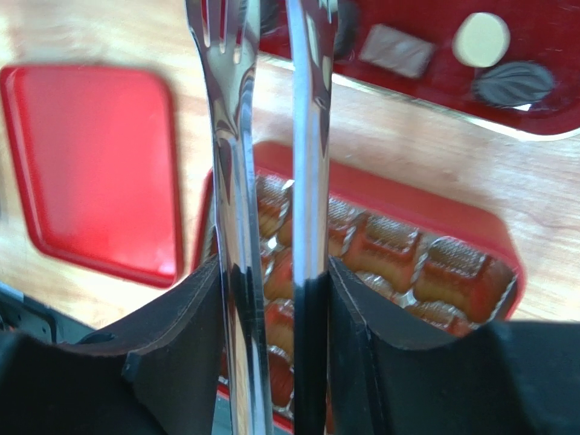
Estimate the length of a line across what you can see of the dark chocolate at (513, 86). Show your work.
Physical size ≈ 2.3 cm
Opposite edges: (508, 62), (518, 106)
Size in pixels = √((518 − 508)² + (106 − 62)²) = 45 px
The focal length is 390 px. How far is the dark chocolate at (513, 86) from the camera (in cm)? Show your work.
Distance from the camera = focal length × physical size ÷ size in pixels = 390 × 2.3 ÷ 45 = 19.9 cm
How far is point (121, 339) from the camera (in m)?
0.07
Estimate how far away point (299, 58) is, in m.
0.11
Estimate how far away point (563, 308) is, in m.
0.24
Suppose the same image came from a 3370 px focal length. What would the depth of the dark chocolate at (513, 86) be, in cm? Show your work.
Distance from the camera = focal length × physical size ÷ size in pixels = 3370 × 2.3 ÷ 45 = 172.2 cm
